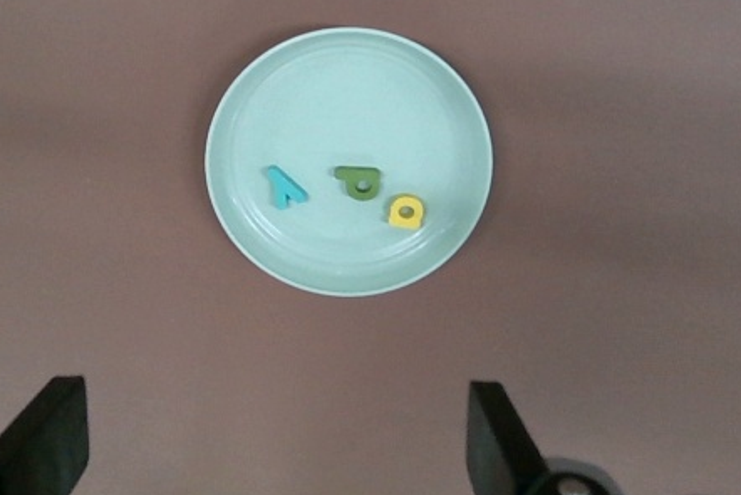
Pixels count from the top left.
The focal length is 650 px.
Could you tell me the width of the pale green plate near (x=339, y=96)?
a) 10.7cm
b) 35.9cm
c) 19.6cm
c
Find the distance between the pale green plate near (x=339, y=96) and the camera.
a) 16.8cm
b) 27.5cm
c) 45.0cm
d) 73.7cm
c
